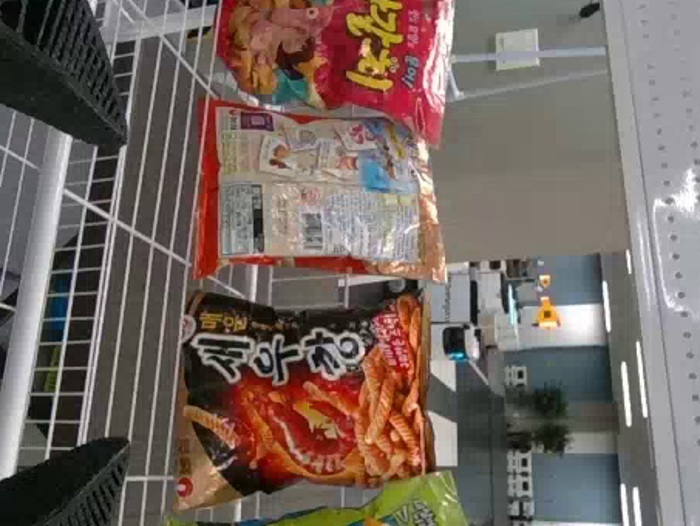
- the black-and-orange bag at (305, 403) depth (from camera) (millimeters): 451
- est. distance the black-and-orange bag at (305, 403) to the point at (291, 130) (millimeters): 242
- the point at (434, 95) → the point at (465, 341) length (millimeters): 3937
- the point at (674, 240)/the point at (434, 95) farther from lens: point at (434, 95)
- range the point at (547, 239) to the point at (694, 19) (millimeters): 1610
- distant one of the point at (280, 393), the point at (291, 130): point at (291, 130)
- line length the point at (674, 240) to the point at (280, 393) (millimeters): 335
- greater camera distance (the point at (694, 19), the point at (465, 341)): point at (465, 341)
